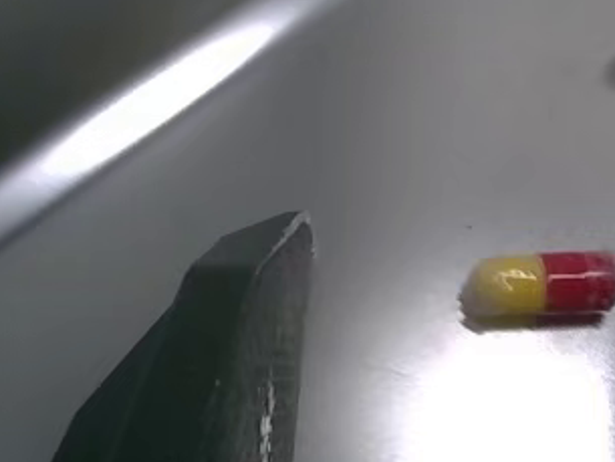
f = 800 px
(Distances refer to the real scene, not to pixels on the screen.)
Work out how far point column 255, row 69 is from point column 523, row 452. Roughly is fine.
0.07 m

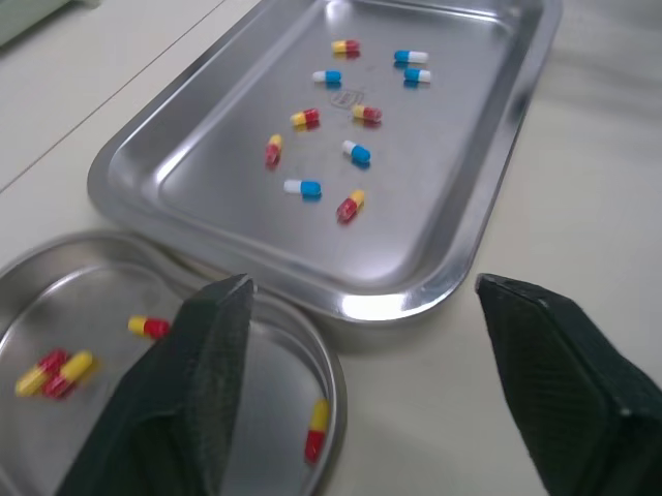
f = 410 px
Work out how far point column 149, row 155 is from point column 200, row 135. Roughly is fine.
0.04 m

